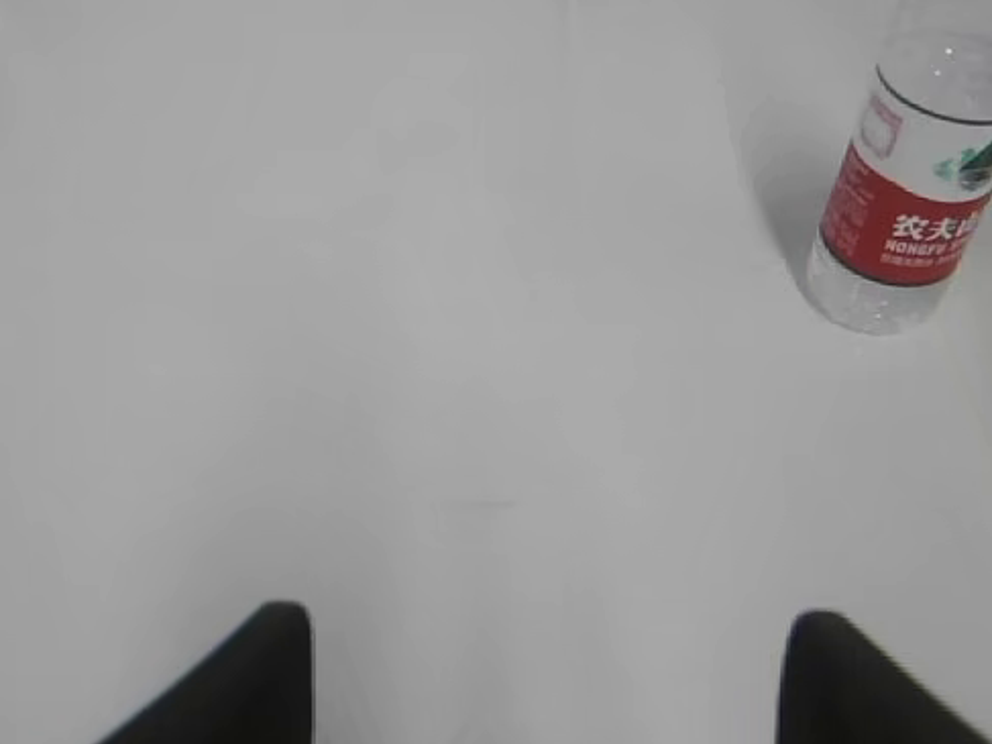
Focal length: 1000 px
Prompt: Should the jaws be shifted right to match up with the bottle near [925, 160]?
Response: Yep.

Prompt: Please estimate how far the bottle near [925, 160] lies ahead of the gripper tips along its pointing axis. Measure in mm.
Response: 309

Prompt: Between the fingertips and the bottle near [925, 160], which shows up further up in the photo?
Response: The bottle near [925, 160].

